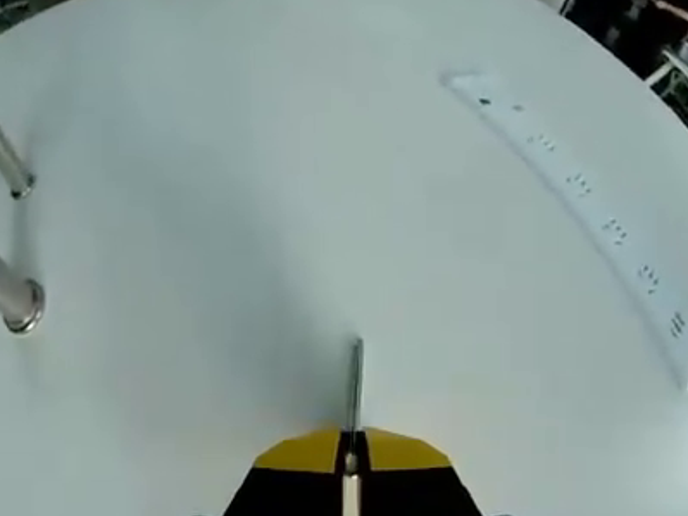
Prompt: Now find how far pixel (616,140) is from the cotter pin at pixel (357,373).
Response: About 372 millimetres apart.

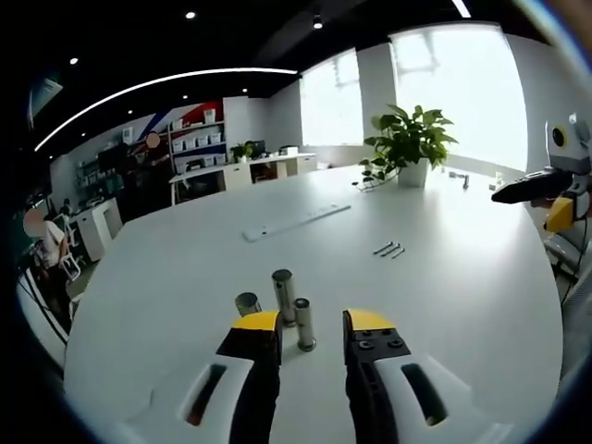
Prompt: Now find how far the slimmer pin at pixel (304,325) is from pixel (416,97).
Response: About 2901 millimetres apart.

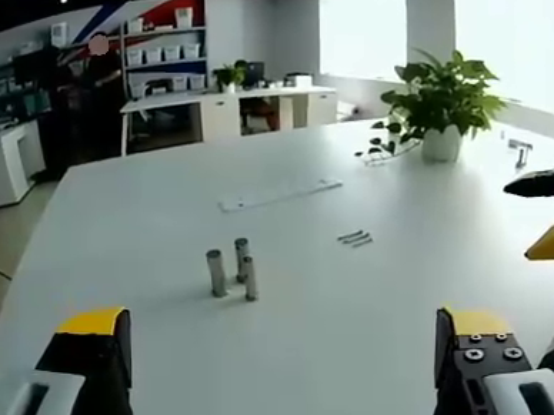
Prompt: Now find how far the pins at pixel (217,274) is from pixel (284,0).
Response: About 6052 millimetres apart.

